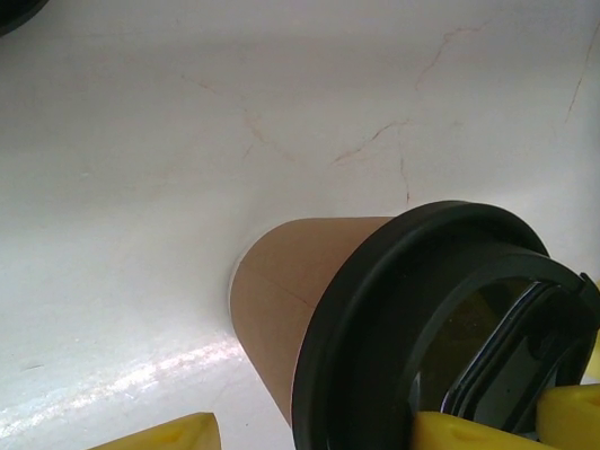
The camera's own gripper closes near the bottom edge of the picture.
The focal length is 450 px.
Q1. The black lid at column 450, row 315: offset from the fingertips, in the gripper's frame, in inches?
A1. 1.1 inches right, then 1.0 inches up, then 0.3 inches forward

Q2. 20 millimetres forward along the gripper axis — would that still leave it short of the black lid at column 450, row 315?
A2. no

